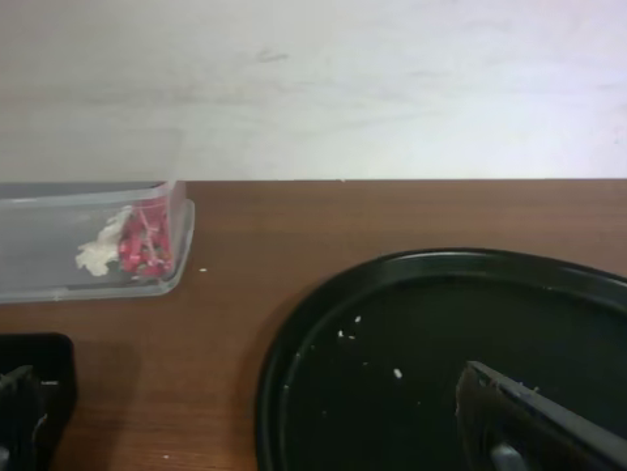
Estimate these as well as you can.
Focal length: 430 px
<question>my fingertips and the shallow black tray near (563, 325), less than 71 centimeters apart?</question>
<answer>Yes</answer>
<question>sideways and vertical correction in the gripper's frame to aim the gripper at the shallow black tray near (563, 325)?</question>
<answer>Right by 25.3 centimeters / down by 14.3 centimeters</answer>
